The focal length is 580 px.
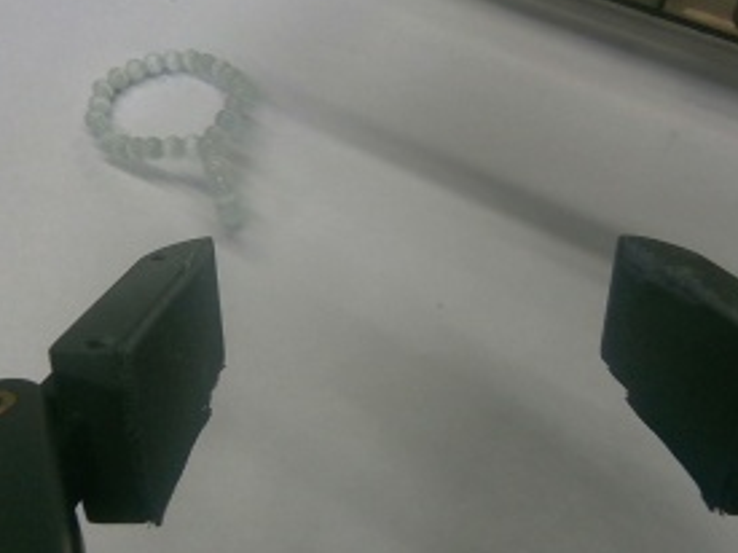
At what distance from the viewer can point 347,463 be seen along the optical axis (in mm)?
124

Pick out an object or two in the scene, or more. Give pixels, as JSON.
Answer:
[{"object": "bracelet", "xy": [167, 119]}]

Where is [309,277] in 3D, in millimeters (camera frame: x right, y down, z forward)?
(-14, 0, 143)

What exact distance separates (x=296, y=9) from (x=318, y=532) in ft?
0.503

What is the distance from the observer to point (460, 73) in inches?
6.76

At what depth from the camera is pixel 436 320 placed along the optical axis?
0.452ft

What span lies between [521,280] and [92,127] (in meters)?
0.126

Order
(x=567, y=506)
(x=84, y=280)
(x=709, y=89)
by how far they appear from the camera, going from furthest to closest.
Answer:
(x=709, y=89), (x=84, y=280), (x=567, y=506)

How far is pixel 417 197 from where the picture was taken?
0.153m

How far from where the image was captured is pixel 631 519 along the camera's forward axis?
11.7cm

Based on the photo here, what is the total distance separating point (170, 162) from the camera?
6.30 inches

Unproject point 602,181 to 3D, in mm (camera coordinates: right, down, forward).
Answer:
(62, -25, 154)

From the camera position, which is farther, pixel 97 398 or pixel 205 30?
pixel 205 30

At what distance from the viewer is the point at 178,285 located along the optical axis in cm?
8.5

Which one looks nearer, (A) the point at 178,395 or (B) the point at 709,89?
(A) the point at 178,395

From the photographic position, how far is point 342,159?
0.159 m

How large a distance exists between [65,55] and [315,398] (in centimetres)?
13.5

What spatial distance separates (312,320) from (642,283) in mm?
74
